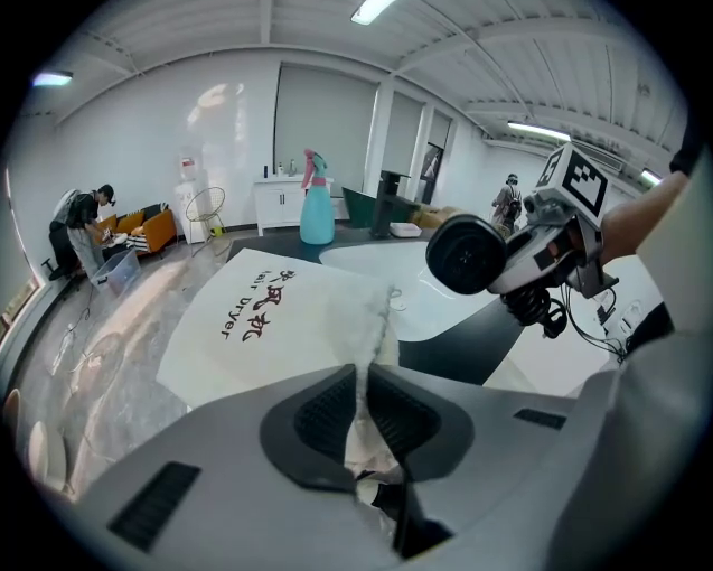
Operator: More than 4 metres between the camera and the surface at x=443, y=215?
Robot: No.
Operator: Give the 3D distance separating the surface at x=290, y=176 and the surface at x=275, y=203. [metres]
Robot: Roughly 0.55 metres.
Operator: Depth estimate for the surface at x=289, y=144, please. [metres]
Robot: Somewhere near 1.93 metres.
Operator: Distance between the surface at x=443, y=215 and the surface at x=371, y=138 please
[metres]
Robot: Roughly 1.81 metres.
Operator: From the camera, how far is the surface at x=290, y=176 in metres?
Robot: Looks like 2.06 metres.
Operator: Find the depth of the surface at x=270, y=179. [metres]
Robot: That's 1.67 metres.
